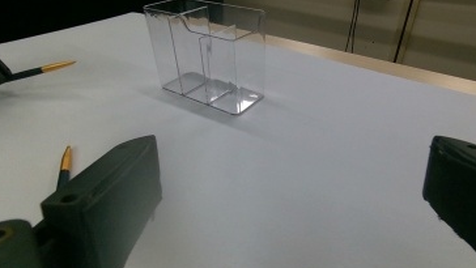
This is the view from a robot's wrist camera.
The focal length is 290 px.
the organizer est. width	13.0 cm
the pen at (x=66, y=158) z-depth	24.6 cm
